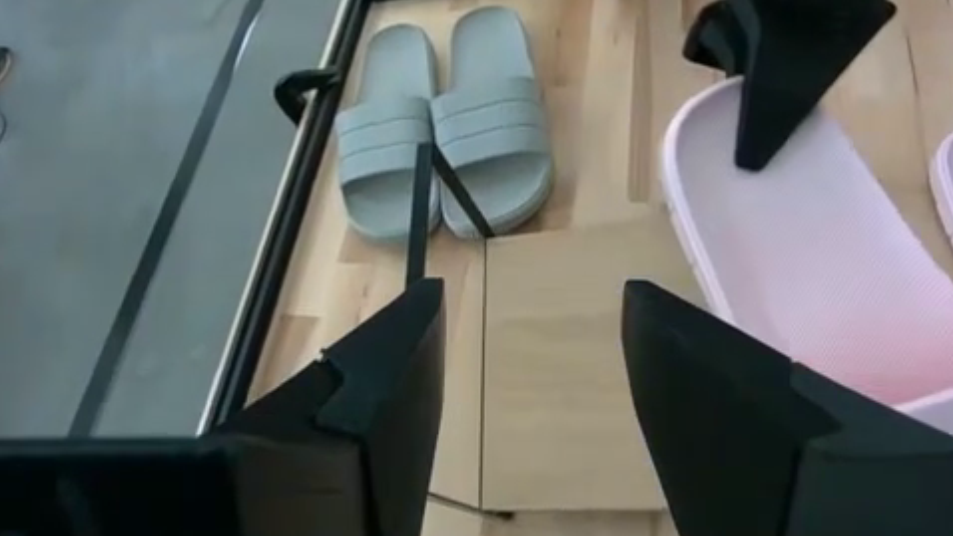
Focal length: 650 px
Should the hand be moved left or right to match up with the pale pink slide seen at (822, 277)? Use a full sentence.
With the gripper as reference, the pale pink slide seen at (822, 277) sits to the right.
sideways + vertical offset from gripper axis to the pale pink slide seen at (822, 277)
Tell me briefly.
Move the gripper 12.2cm to the right and 6.0cm down.
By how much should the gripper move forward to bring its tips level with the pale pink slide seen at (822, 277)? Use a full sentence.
Depth-wise, along the approach, the pale pink slide seen at (822, 277) lies in front of the fingers by 12.5cm.
